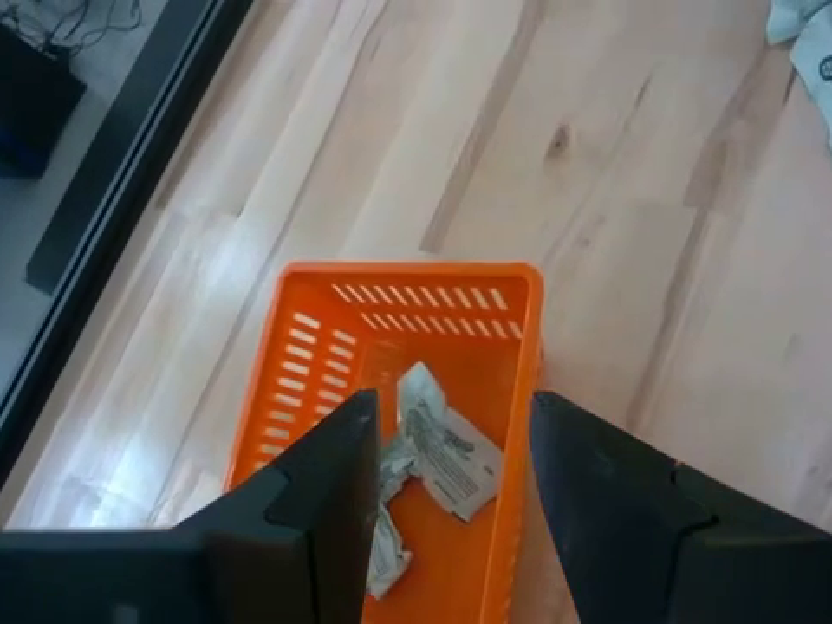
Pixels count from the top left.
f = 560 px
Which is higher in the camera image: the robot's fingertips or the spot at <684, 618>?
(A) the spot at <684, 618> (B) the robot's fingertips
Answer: (B)
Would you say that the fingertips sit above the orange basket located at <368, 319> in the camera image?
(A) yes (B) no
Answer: (B)
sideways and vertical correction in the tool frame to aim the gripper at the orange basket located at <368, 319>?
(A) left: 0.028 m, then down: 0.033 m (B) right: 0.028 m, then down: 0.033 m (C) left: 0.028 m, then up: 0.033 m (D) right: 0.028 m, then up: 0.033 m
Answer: (A)
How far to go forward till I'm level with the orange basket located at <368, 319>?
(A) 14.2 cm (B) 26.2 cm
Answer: (A)
